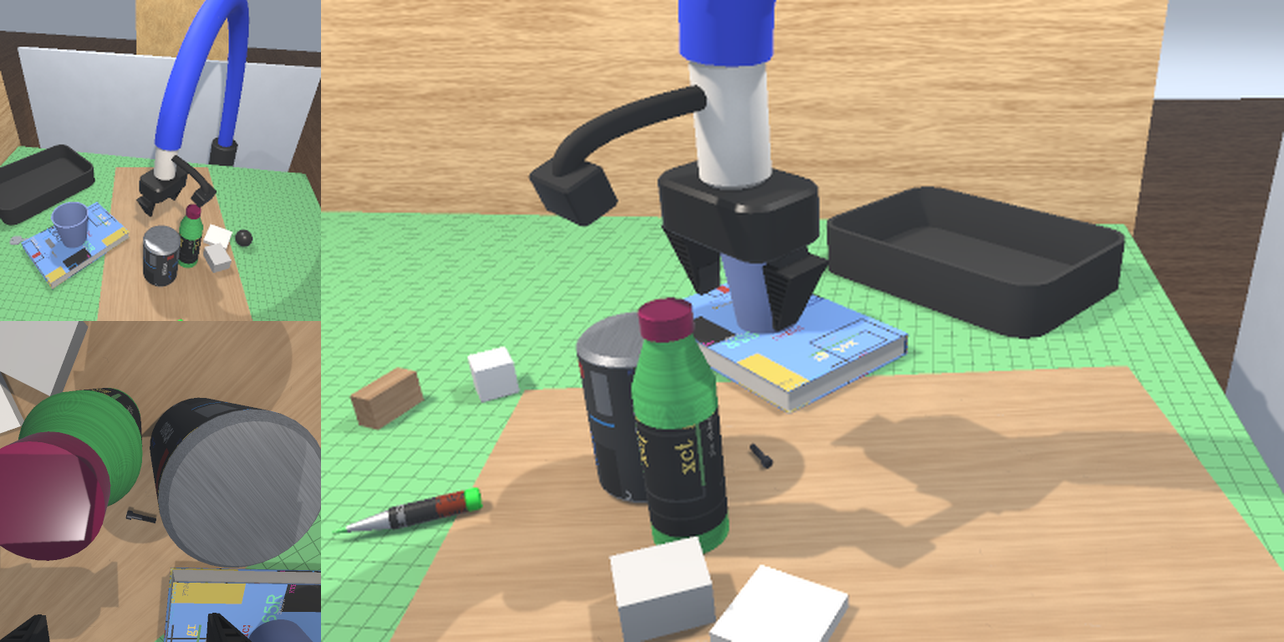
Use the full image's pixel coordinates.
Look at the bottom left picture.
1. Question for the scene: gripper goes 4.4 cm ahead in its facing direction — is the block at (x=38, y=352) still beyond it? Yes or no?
Yes.
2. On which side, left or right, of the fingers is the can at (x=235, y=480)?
right
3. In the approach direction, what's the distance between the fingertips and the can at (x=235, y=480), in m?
0.015
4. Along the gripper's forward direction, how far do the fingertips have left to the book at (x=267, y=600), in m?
0.112
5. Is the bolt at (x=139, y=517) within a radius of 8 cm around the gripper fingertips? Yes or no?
No.
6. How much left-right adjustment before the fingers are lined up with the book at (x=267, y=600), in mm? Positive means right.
117
